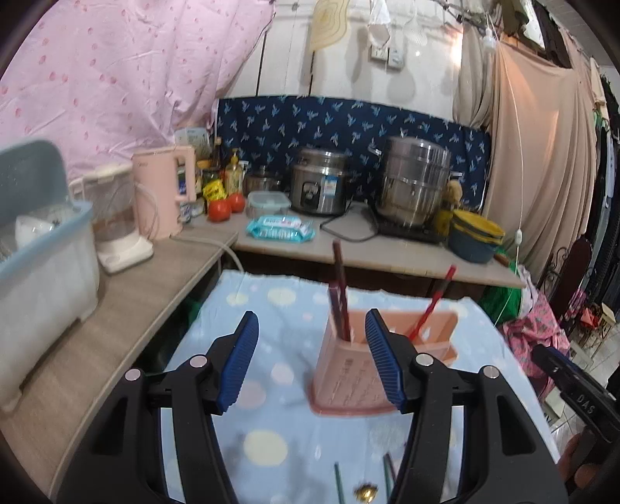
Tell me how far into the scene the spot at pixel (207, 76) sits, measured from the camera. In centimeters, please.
77.7 cm

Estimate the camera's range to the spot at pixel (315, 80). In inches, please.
40.0 in

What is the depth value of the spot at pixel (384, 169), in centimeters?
81.6 cm

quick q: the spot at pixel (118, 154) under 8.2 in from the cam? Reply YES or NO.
NO

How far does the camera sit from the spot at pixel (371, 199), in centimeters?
119.6 cm

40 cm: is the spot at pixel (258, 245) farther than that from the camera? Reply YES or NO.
YES

